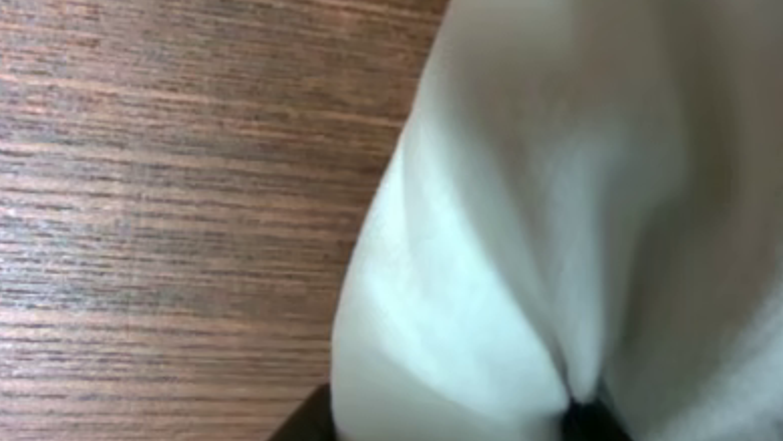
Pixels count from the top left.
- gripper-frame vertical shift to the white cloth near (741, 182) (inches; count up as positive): 1
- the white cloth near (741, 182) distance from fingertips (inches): 2
